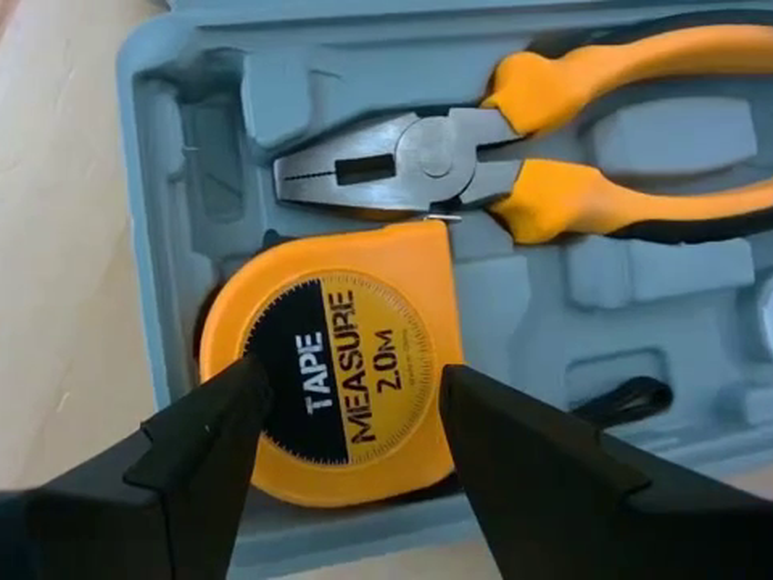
(1) After rotating the image 180 degrees, does the orange-handled pliers near column 556, row 197 appear to the left of the round yellow tape measure near column 332, row 363?
A: no B: yes
Solution: B
(2) If the aim is to nudge the round yellow tape measure near column 332, row 363 so it ends up nearer the orange-handled pliers near column 556, row 197, should the gripper contact the round yellow tape measure near column 332, row 363 on its left or right side from the camera's perspective?
A: right B: left
Solution: B
(3) Using screen coordinates where y increases downward, is the dy needed to move a cursor from the orange-handled pliers near column 556, row 197 to the round yellow tape measure near column 332, row 363 positive or negative?
A: positive B: negative
Solution: A
